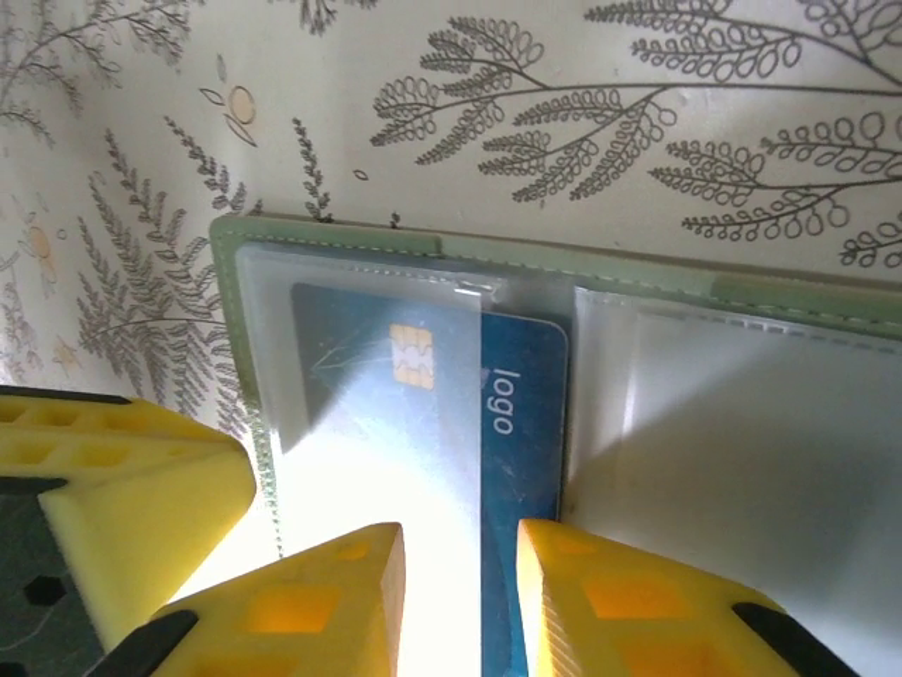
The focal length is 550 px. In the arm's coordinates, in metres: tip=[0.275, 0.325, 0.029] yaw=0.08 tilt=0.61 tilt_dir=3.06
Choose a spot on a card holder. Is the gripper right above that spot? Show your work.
Card holder: at (727, 444)
Where the gripper would land: (508, 499)
Error right in the image ≈ 0.036 m
Error up in the image ≈ 0.023 m
Image right, in the arm's axes = (cos(yaw), sin(yaw)) = (cos(0.08), sin(0.08)) = (0.997, 0.080)
Image up, in the arm's axes = (-sin(yaw), cos(yaw)) = (-0.080, 0.997)
Move = error right × image right + error up × image up = 0.036 × (0.997, 0.080) + 0.023 × (-0.080, 0.997) = (0.034, 0.026) m
New position = tip + move = (0.275, 0.325) + (0.034, 0.026) = (0.309, 0.351) m
Length of the move = √(0.034² + 0.026²) = 0.043 m
Lined up (within 0.02 m)? 0.043 ≥ 0.02, so no
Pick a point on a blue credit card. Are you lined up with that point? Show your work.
Blue credit card: at (386, 380)
Where the gripper would land: (508, 499)
Error right in the image ≈ -0.028 m
Error up in the image ≈ 0.019 m
Image right, in the arm's axes = (cos(yaw), sin(yaw)) = (cos(0.08), sin(0.08)) = (0.997, 0.080)
Image up, in the arm's axes = (-sin(yaw), cos(yaw)) = (-0.080, 0.997)
Move = error right × image right + error up × image up = -0.028 × (0.997, 0.080) + 0.019 × (-0.080, 0.997) = (-0.029, 0.017) m
New position = tip + move = (0.275, 0.325) + (-0.029, 0.017) = (0.246, 0.342) m
Length of the move = √((-0.029)² + 0.017²) = 0.034 m
Lined up (within 0.02 m)? 0.034 ≥ 0.02, so no
